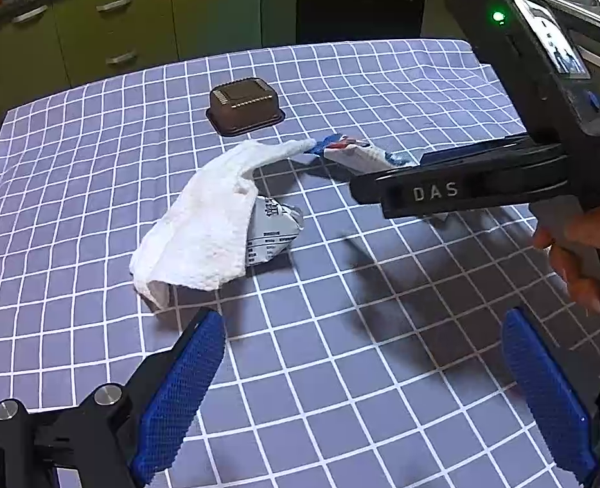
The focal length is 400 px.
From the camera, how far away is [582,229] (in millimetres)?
134

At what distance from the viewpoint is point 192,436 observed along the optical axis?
186mm

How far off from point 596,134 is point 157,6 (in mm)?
1575

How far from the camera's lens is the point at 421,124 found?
372mm

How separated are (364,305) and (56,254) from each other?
9.27 inches

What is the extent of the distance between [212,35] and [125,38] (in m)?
0.380

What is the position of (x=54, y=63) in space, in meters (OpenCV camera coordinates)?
(-0.944, -0.627, 1.152)

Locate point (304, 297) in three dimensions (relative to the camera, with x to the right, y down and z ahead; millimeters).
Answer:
(2, 33, 243)

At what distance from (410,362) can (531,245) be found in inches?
5.45

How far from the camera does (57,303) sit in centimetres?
24.0

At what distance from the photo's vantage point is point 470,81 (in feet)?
1.468

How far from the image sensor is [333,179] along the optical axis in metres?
0.318

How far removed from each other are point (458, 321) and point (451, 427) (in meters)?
0.068

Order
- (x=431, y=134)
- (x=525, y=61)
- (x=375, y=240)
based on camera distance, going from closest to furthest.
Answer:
(x=525, y=61) < (x=375, y=240) < (x=431, y=134)

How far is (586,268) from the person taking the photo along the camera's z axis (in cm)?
16.1

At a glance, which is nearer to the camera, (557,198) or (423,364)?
(557,198)

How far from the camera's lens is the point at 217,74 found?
0.425 metres

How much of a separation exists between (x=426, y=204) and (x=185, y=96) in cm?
34.6

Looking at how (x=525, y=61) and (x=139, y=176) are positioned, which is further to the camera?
(x=139, y=176)

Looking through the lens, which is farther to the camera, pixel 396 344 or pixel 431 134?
pixel 431 134

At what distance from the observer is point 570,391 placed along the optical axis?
0.063m

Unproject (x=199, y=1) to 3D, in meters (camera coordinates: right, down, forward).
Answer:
(-0.435, -0.941, 1.327)

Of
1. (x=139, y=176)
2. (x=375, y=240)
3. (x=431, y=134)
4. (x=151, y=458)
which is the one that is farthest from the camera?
(x=431, y=134)
